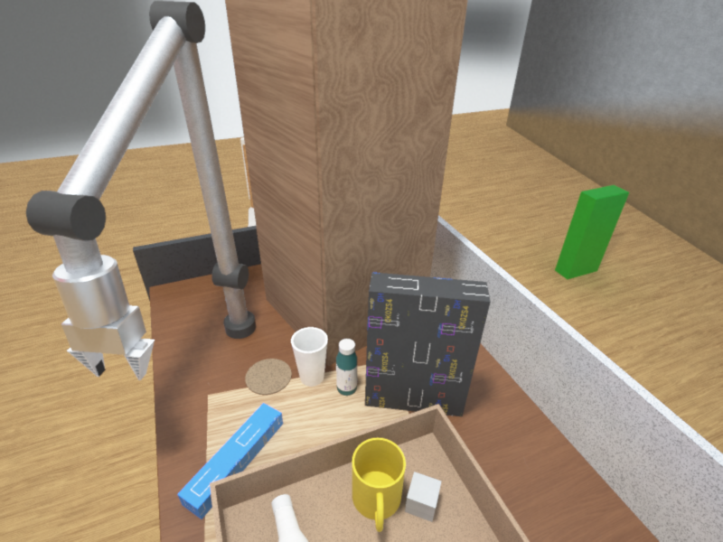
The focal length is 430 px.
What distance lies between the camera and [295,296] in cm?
96.4

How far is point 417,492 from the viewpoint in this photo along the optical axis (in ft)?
2.23

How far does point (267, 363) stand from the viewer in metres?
0.95

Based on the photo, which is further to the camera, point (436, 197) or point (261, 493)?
point (436, 197)

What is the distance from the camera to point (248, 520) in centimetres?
68.3

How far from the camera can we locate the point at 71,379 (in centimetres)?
200.1

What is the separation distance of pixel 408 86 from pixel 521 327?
61.5 cm

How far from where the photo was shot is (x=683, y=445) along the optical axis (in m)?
0.71

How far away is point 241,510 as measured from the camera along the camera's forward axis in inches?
27.39

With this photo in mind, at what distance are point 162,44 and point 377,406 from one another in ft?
2.35

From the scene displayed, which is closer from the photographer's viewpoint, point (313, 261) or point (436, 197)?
point (313, 261)

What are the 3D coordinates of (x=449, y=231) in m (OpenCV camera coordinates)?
(0.250, -0.111, 1.229)

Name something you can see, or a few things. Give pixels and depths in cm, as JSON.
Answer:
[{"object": "bottle", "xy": [346, 368], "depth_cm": 84.1}, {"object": "mug", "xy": [378, 471], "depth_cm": 74.8}, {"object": "coaster", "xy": [267, 377], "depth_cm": 92.0}, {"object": "box", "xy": [423, 341], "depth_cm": 74.8}]

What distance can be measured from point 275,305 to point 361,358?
10.68 inches

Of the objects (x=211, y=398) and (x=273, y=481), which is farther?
(x=211, y=398)

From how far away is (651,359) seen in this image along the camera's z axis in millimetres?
2176

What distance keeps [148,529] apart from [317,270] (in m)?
1.28

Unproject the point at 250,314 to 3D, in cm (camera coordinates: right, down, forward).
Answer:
(-26.5, 10.5, 103.6)
